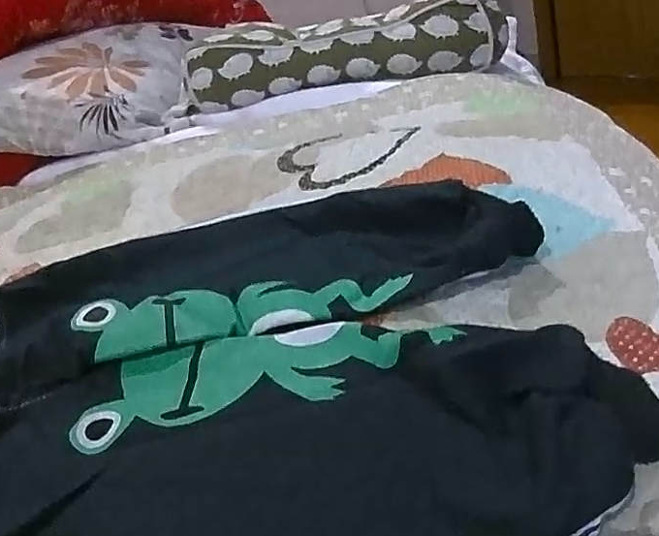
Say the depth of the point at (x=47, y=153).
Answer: 0.768 meters, roughly.
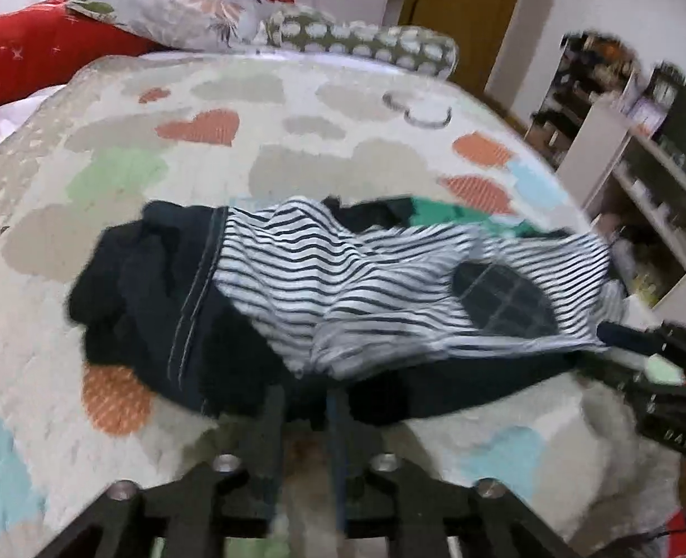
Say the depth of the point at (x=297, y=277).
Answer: 0.169 meters, roughly.
